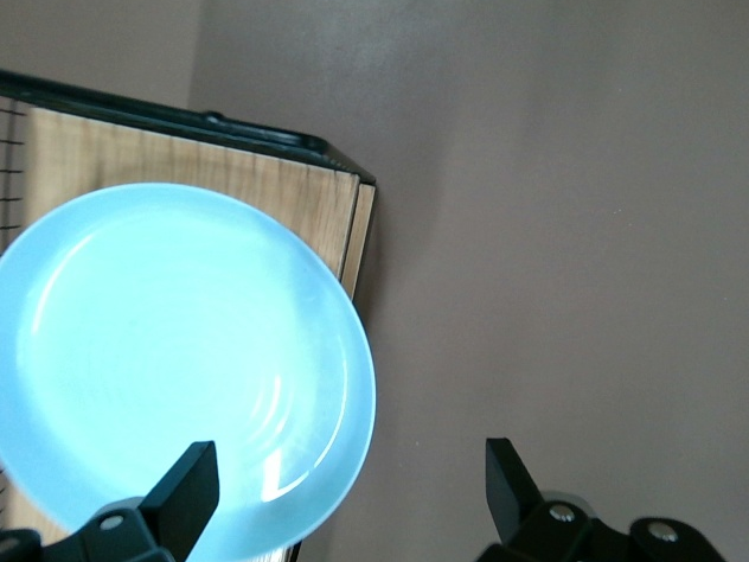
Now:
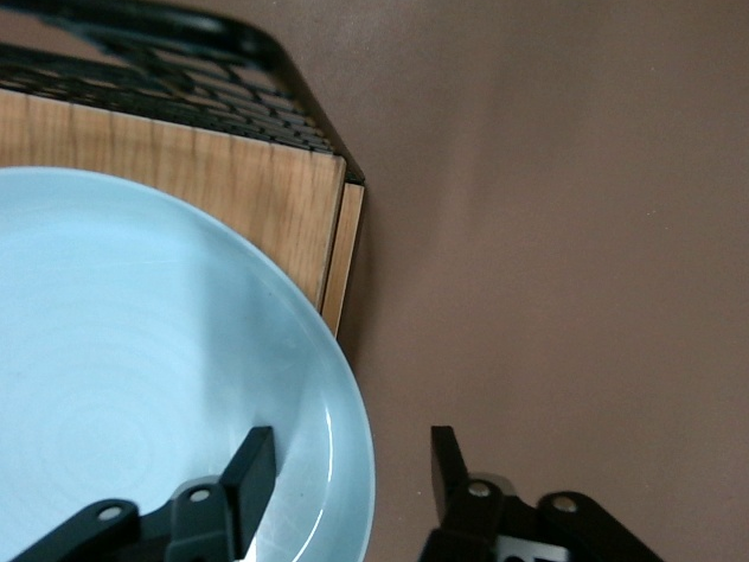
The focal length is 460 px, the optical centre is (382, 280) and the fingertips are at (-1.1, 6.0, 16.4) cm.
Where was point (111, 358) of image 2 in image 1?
[194, 314]
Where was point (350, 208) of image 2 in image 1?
[363, 204]
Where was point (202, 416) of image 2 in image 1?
[256, 356]
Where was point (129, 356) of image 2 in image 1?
[206, 312]
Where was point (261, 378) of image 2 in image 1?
[298, 329]
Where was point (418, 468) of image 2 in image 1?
[418, 424]
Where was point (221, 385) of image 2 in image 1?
[271, 335]
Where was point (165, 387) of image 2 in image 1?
[230, 334]
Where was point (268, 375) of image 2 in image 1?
[303, 326]
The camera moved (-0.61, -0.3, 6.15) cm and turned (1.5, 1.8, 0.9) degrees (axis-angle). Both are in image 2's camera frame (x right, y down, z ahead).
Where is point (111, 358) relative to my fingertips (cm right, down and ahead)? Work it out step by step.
Same point in image 1: (194, 314)
Lens distortion: small
Without the rotation = (194, 314) rotated by (-1.5, -1.8, -0.9) degrees = (177, 330)
Parallax in x = 177 − 111 = 66 px
Pixels from centre = 177 − 382 = -205 px
Depth = (focal length × move right − pixels from centre × move ahead) / parallax = (460 × (-0.61) − (-205) × 6.15) / 66 = (-280.6 − (-1260.75)) / 66 = 980.15 / 66 = 14.9 cm
Right of the camera = (x − centre x) × depth / focal length = (111 − 382) × 14.9 / 460 = -8.8 cm
Down from the camera = (y − centre y) × depth / focal length = (358 − 280) × 14.9 / 460 = 2.5 cm
From the fingertips = (right, down, depth) − fingertips = (-8.8, 2.5, 14.9) − (-1.1, 6.0, 16.4) = (-7.7, -3.5, -1.5) cm
Between the fingers? no
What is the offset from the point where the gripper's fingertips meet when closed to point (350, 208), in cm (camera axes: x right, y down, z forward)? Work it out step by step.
Same point in image 1: (363, 204)
Lens distortion: small
Without the rotation = (363, 204) rotated by (-1.5, -1.8, -0.9) degrees = (348, 217)
Parallax in y = 217 − 208 = 9 px, too small to triangulate
Estimated depth ≈ 26.9 cm
Right of the camera = (x − centre x) × depth / focal length = (350 − 382) × 26.9 / 460 = -1.9 cm
Down from the camera = (y − centre y) × depth / focal length = (208 − 280) × 26.9 / 460 = -4.2 cm
From the fingertips = (right, down, depth) − fingertips = (-1.9, -4.2, 26.9) − (-1.1, 6.0, 16.4) = (-0.8, -10.2, 10.5) cm
Between the fingers? no
